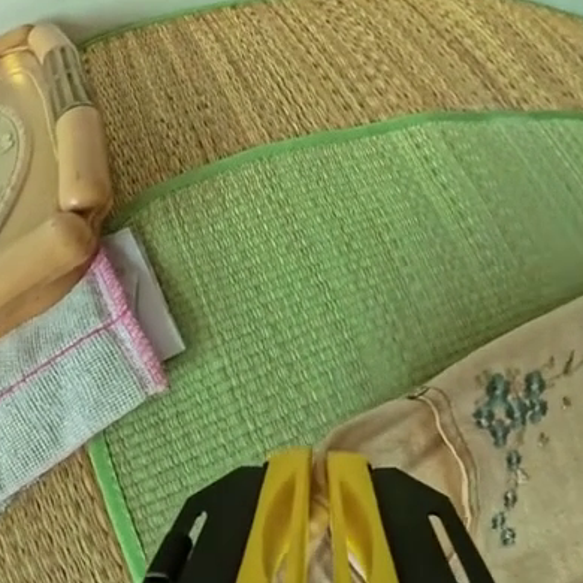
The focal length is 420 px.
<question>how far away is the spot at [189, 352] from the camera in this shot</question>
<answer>38.7 centimeters</answer>
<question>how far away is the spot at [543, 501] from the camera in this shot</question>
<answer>31.6 centimeters</answer>
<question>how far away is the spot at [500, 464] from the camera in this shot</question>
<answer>33.5 centimeters</answer>
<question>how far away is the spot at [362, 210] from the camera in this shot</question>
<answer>47.1 centimeters</answer>
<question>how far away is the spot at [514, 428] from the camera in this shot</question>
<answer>35.1 centimeters</answer>
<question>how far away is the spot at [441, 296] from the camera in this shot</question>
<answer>42.7 centimeters</answer>
